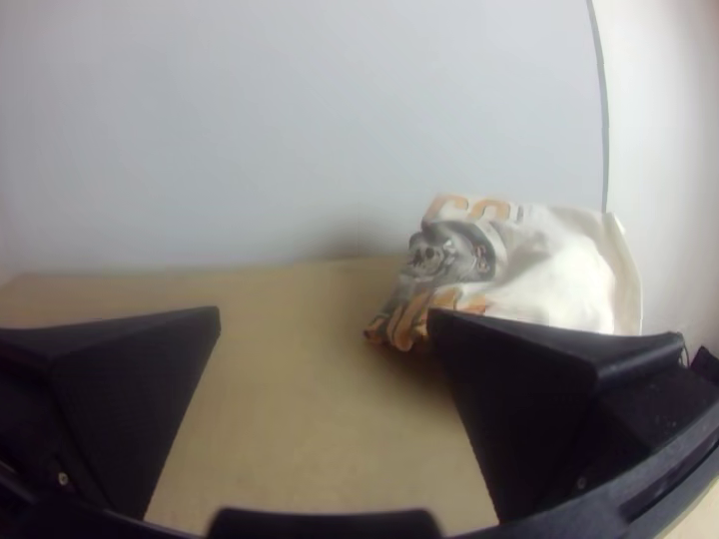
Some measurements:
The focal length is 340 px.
The depth at the surface at (x=56, y=283) is 54.8 cm.
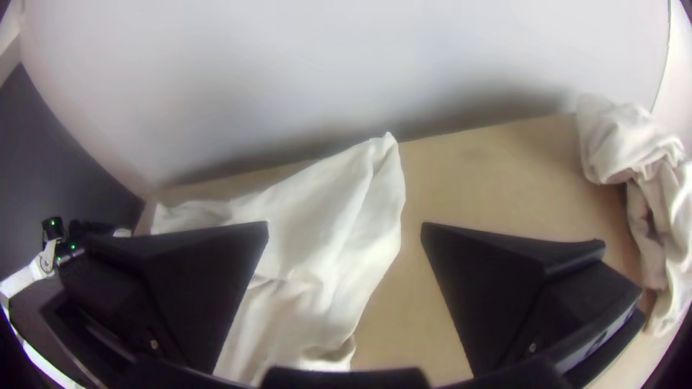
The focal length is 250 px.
The depth at the surface at (x=148, y=114) is 52.0 cm.
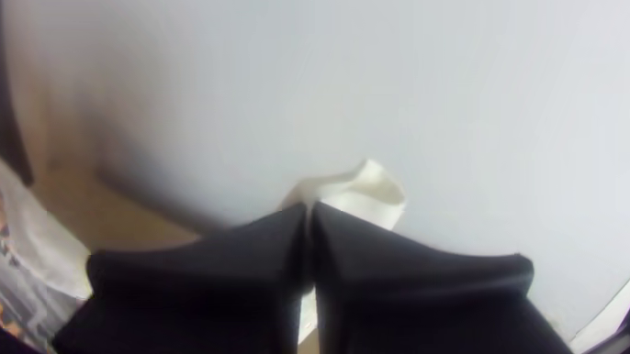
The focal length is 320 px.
The depth at the surface at (x=169, y=132) is 64.5 cm.
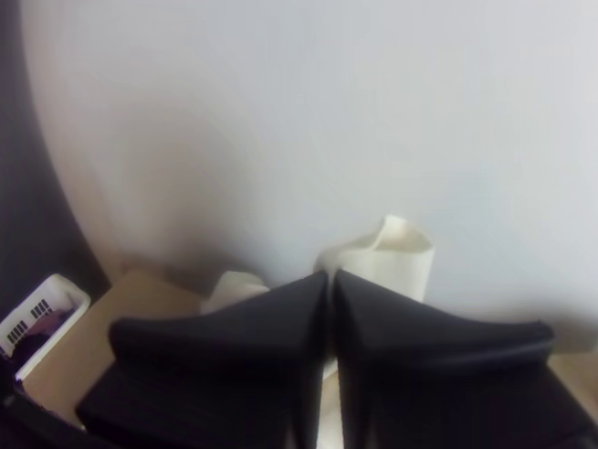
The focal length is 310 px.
The depth at the surface at (x=150, y=117) is 61.3 cm.
